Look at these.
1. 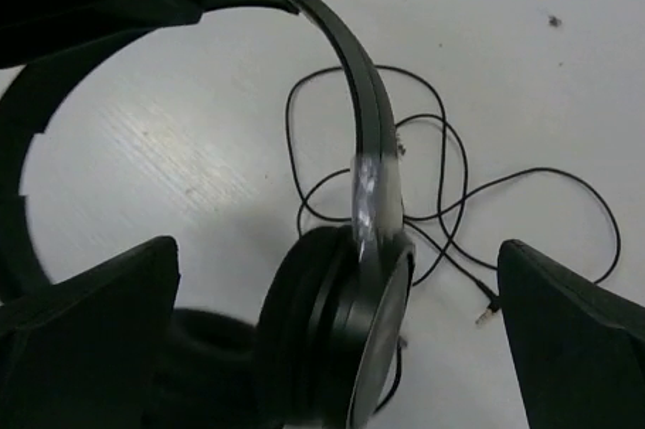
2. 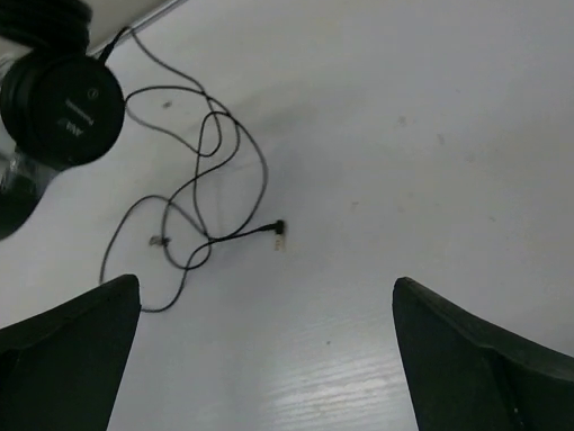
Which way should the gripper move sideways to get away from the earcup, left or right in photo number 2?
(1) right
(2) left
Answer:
(1) right
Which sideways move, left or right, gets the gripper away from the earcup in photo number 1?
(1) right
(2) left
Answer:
(1) right
